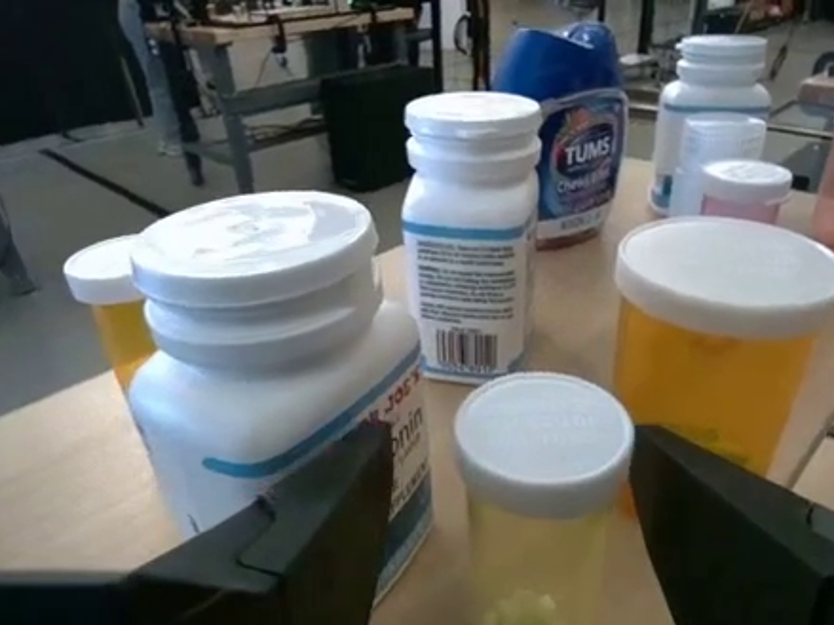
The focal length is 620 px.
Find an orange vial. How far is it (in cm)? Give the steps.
Position in the image: (730, 352)
Opposite edges: (615, 283), (805, 365)
Size in pixels = √((805 − 615)² + (365 − 283)²) = 207 px
Physical size ≈ 4.0 cm
Distance = focal length × physical size ÷ size in pixels = 620 × 4.0 ÷ 207 = 12.0 cm
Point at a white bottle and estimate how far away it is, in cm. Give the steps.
Position in the image: (468, 228)
Opposite edges: (404, 235), (533, 240)
Size in pixels = √((533 − 404)² + (240 − 235)²) = 129 px
Physical size ≈ 3.8 cm
Distance = focal length × physical size ÷ size in pixels = 620 × 3.8 ÷ 129 = 18.3 cm
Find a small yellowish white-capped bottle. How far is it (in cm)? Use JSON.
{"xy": [544, 456], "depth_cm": 8.7}
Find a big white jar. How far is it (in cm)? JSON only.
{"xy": [265, 361], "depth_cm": 8.5}
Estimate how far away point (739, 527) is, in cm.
7.2
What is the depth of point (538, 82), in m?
0.250
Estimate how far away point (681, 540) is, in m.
0.087
